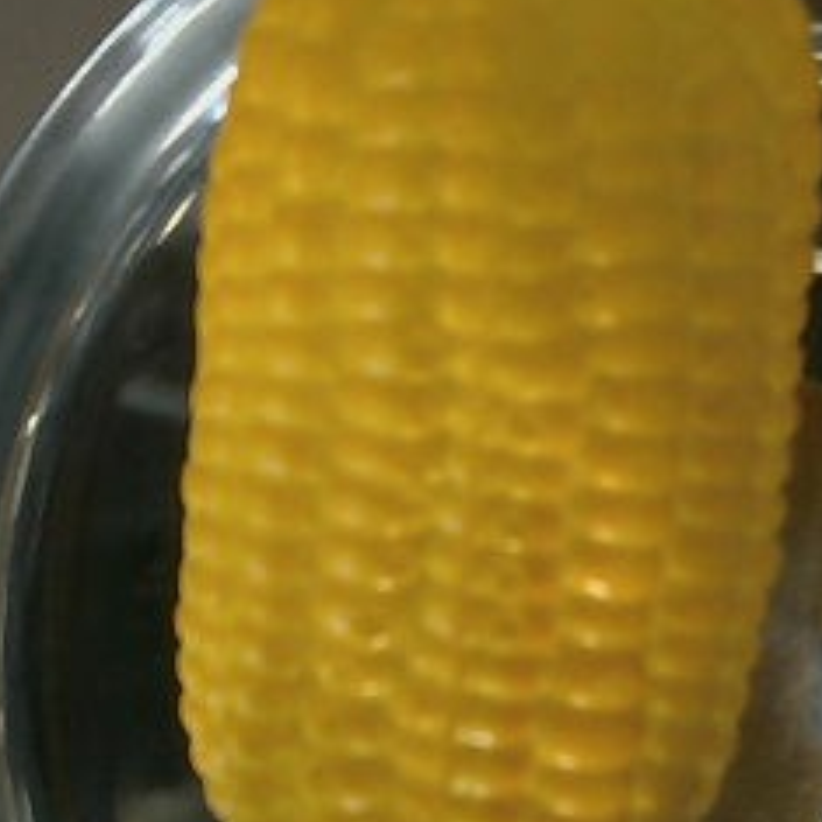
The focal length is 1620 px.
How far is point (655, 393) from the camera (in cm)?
13.3
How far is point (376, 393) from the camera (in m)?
0.13
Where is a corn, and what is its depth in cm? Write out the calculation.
Location: (508, 222)
Opposite edges: (186, 517), (775, 566)
Apparent span = sqrt((775 - 186)**2 + (566 - 517)**2) = 591 px
Physical span ~ 5.2 cm
Depth = focal length * physical span / apparent span = 1620 * 5.2 / 591 = 14.3 cm
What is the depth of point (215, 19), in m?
0.24
